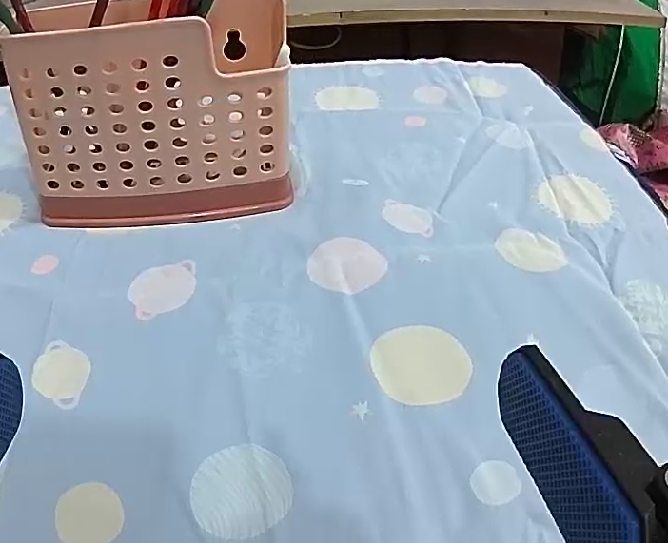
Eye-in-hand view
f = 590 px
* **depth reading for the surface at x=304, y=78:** 567 mm
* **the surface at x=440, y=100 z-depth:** 537 mm
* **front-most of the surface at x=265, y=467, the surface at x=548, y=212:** the surface at x=265, y=467
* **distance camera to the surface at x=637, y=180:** 444 mm
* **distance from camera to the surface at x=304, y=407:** 285 mm
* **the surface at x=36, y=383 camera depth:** 286 mm
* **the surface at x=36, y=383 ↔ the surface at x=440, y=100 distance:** 425 mm
